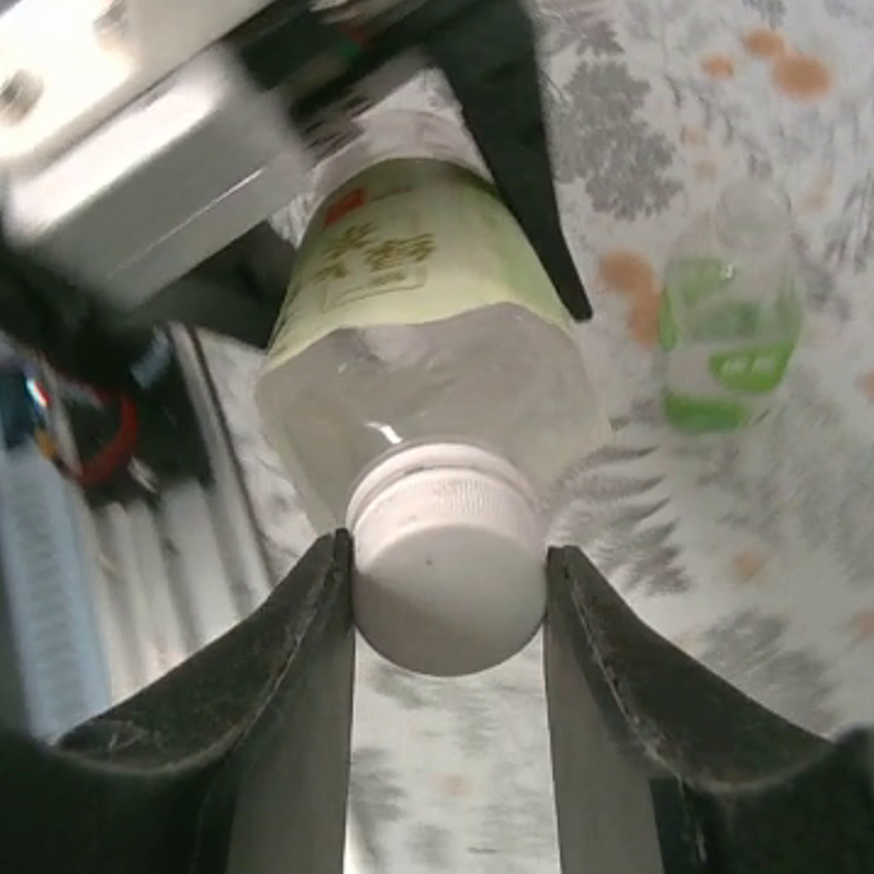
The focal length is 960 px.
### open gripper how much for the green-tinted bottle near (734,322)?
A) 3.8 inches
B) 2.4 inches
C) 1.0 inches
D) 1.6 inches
B)

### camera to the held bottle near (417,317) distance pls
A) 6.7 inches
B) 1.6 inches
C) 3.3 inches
A)

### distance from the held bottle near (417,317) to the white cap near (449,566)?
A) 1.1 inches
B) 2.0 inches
B)

